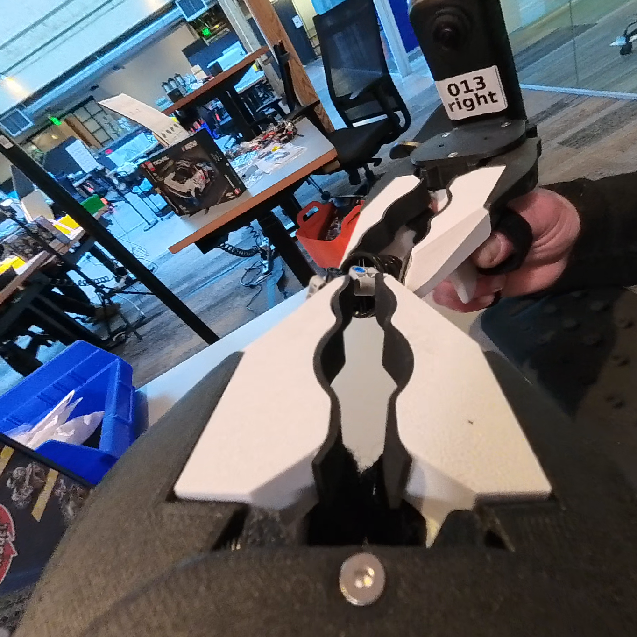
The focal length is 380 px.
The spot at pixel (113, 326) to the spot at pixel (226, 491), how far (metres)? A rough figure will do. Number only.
3.62
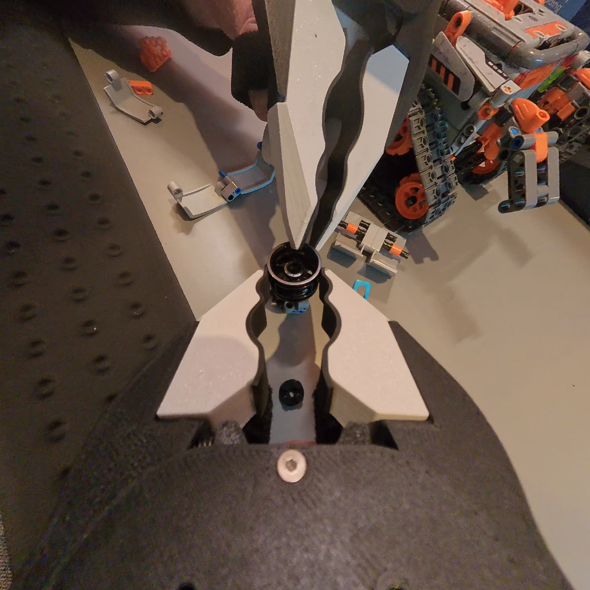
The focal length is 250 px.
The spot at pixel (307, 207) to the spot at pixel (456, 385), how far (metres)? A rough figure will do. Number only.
0.10
